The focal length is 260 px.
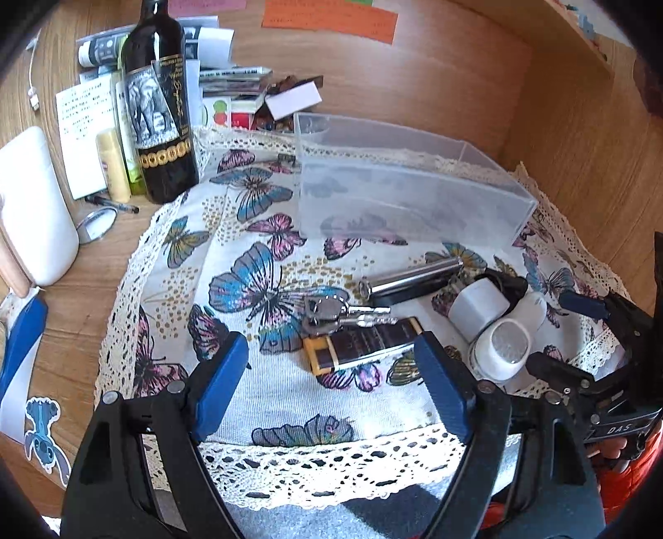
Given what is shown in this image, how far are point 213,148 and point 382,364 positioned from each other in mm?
305

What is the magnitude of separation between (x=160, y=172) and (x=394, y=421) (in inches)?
11.74

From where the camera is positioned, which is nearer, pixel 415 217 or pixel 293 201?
pixel 415 217

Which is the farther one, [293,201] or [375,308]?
[293,201]

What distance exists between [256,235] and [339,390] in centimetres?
13.9

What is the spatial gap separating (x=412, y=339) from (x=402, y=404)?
1.62 inches

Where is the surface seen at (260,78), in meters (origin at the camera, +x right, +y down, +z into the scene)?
(-0.084, -0.222, 0.230)

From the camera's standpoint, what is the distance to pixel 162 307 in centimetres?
14.1

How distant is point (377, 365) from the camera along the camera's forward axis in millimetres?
147

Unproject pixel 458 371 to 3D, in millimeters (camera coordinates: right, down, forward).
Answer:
(43, 35, 74)

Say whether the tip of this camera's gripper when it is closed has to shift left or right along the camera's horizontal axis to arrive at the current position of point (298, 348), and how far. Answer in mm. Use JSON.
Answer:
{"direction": "left", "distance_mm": 20}

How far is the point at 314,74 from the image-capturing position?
31.7 centimetres

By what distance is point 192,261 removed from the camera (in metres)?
0.17

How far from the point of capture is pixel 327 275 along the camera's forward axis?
0.19 m

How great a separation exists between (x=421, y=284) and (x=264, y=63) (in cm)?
38.3

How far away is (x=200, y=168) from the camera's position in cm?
27.7

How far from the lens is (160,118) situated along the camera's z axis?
17.1cm

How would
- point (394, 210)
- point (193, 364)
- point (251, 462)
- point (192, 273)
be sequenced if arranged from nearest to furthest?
1. point (251, 462)
2. point (193, 364)
3. point (192, 273)
4. point (394, 210)

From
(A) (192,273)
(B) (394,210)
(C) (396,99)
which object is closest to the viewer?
(A) (192,273)

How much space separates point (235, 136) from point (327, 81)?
18.6 centimetres

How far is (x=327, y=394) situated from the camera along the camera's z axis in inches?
5.03

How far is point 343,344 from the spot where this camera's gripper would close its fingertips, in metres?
0.02

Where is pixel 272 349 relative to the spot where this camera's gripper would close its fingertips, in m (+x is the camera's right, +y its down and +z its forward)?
(-0.035, 0.014, 0.012)

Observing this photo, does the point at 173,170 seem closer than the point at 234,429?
No

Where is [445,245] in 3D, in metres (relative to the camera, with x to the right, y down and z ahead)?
(0.115, -0.023, 0.238)

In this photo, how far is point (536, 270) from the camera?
0.24 metres

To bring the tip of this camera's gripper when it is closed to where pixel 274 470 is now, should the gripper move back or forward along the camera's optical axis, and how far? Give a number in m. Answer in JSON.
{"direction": "back", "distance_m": 0.039}
